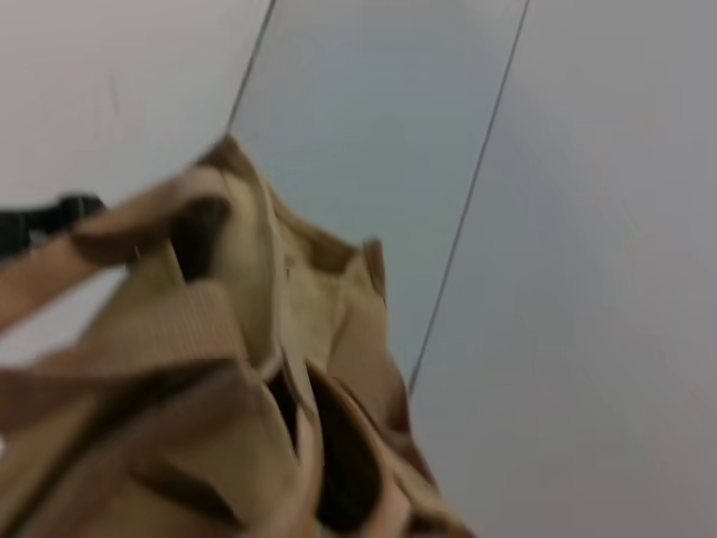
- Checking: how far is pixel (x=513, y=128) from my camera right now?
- 68.5 centimetres
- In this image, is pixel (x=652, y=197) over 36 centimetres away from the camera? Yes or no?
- yes
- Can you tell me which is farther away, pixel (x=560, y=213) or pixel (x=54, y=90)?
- pixel (x=54, y=90)
